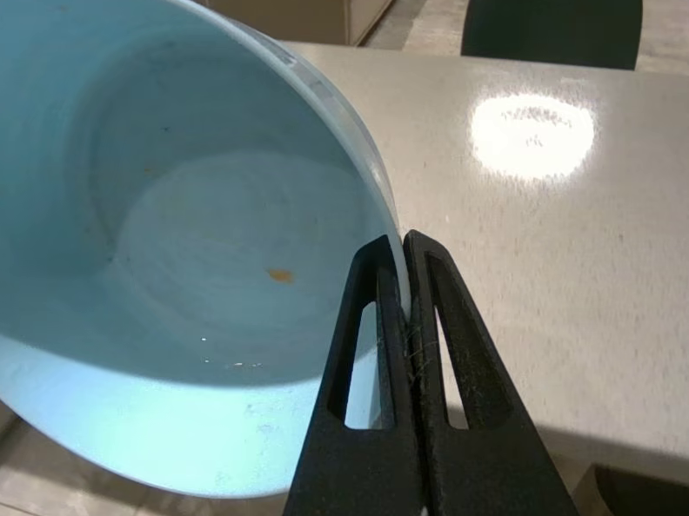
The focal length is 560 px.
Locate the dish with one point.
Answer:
(144, 221)

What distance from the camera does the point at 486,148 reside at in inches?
26.20

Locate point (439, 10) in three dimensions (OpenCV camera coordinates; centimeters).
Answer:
(51.9, -133.2, 303.4)

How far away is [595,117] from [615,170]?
0.116m

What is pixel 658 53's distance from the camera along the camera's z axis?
2.499 metres

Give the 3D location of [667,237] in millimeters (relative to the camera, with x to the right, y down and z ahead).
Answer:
(319, -20, 540)

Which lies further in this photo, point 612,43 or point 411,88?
point 612,43

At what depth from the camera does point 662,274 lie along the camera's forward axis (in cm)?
50.5

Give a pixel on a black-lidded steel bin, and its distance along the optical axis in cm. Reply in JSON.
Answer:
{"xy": [657, 503], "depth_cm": 87.1}

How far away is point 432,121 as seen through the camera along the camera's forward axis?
2.354ft

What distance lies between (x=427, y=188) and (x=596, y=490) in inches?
25.08

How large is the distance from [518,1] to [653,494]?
1.030 meters

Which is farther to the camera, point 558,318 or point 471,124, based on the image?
point 471,124

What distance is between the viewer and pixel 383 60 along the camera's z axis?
2.785ft

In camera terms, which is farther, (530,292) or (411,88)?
(411,88)

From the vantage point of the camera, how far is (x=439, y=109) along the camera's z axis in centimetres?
73.5

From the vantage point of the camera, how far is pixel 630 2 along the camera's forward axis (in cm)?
120.3

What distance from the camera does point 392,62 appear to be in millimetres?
844

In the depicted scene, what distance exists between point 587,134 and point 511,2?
2.336ft
